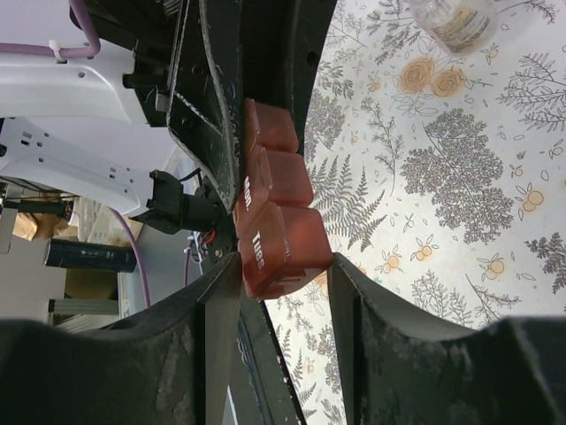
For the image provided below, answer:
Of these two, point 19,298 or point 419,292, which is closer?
point 419,292

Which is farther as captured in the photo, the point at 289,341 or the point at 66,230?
the point at 66,230

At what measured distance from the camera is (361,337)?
8.4 centimetres

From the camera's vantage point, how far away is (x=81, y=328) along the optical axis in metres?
2.204

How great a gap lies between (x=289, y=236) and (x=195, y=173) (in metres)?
0.607

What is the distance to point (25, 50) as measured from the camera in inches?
11.05

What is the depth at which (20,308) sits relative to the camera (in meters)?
2.111

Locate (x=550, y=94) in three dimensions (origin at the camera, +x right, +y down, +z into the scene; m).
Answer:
(0.207, -0.095, 0.268)

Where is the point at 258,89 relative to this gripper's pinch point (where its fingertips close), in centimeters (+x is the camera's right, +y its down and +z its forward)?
(-1.4, -9.3, 5.3)

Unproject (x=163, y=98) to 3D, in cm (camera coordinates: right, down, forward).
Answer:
(-7.2, -6.8, 20.1)

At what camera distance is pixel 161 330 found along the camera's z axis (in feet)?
0.223

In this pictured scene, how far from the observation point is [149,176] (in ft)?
1.704

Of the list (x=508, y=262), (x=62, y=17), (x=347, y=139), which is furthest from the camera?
(x=62, y=17)

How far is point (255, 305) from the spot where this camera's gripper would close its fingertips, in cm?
37.4

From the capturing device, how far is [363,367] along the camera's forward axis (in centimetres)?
8.2

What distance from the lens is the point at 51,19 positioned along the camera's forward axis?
1.931 feet

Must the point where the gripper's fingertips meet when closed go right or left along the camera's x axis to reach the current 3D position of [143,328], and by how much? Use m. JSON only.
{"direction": "left", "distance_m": 0.027}

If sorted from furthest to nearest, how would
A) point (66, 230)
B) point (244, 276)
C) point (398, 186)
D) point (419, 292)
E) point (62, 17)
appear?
point (66, 230), point (62, 17), point (398, 186), point (419, 292), point (244, 276)

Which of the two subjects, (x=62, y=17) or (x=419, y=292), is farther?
(x=62, y=17)

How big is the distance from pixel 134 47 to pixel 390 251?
0.288 m

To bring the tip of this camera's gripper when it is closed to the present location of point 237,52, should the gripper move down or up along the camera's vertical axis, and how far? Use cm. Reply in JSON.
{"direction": "up", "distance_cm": 9.6}

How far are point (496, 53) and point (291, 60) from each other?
9.25 inches

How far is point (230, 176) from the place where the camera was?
156mm

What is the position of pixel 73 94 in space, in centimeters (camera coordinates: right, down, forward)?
(-18.0, -10.3, 29.1)

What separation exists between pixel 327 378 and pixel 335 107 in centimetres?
33.0

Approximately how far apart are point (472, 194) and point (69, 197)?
146.2 centimetres

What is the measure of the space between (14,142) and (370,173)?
39.6cm
